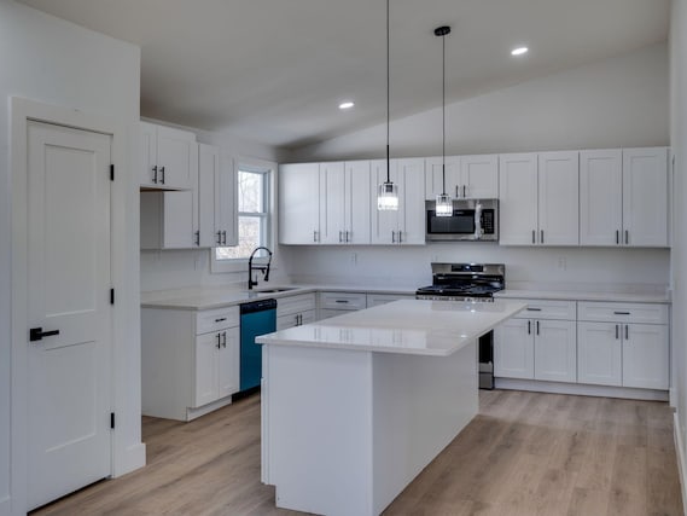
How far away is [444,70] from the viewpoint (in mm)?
5180

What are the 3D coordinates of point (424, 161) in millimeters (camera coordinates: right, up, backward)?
(812, 969, -6091)

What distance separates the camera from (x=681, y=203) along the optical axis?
11.4 ft

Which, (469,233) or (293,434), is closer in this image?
(293,434)

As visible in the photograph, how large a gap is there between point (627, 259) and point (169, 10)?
448cm

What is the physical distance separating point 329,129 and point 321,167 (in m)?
0.40

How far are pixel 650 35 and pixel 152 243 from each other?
455 cm

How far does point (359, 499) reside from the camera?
2882 mm

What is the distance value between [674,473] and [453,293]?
2.54m

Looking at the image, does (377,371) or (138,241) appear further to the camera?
(138,241)

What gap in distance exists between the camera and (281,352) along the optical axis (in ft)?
10.1

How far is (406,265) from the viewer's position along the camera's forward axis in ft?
21.5

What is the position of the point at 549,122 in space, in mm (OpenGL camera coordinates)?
(2018, 1322, -5912)

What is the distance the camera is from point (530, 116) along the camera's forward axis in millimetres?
5986

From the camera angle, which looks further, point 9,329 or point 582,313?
point 582,313

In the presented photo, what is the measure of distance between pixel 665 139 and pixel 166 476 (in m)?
5.03

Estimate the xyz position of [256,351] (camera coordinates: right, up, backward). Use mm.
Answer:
(-746, -799, -5246)

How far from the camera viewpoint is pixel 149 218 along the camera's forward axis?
4838mm

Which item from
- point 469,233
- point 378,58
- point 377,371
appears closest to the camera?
point 377,371

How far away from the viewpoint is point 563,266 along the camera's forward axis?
19.3 feet

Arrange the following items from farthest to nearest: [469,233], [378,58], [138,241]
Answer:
[469,233] > [378,58] > [138,241]

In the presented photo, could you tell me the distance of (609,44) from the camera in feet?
17.2

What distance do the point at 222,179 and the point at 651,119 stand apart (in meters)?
3.97
